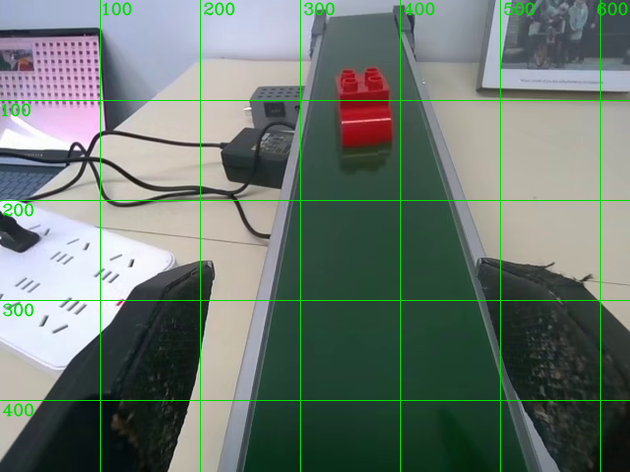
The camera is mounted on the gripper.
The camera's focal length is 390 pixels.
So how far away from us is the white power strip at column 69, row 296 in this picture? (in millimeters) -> It's roughly 243 mm from the lens.
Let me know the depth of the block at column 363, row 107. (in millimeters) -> The camera is 259 mm from the block at column 363, row 107.
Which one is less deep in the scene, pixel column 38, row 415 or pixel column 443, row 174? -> That's pixel column 38, row 415.
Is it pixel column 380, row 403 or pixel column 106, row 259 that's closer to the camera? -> Pixel column 380, row 403 is closer to the camera.
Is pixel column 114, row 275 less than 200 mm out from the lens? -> no
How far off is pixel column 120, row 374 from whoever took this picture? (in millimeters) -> Depth: 58 mm.
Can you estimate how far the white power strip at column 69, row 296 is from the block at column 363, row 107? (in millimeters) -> Somewhere around 226 mm.
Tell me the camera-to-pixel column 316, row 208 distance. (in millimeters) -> 213 mm.
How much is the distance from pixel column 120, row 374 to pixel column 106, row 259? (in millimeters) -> Roughly 239 mm.
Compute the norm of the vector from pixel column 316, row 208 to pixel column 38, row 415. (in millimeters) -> Somewhere around 168 mm.
